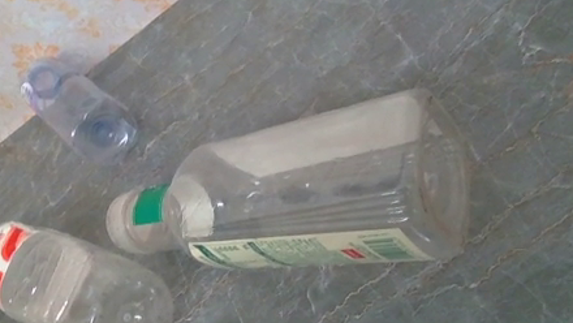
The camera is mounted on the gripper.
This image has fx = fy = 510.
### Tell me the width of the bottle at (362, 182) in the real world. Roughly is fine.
6 centimeters

